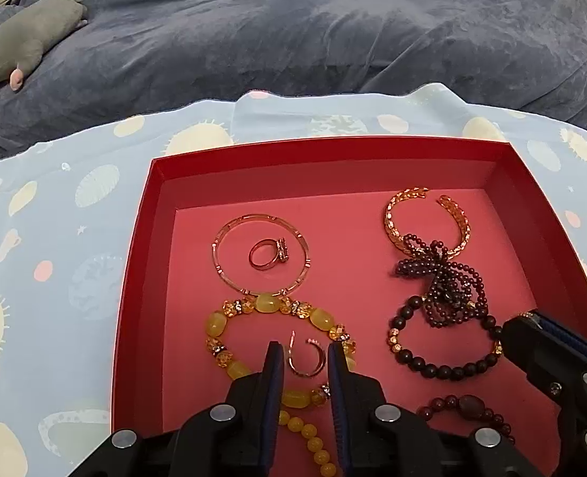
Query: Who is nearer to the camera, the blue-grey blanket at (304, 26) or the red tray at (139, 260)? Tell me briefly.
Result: I'd say the red tray.
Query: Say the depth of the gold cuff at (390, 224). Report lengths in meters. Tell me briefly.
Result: That's 0.199 m.
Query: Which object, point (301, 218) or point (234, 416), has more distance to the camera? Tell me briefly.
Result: That's point (301, 218).
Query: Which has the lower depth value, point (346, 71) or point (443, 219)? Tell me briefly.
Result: Pretty sure it's point (443, 219).
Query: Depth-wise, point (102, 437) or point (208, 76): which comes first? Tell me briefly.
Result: Pretty sure it's point (102, 437).
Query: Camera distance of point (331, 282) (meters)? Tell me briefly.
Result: Point (331, 282) sits about 0.186 m away.
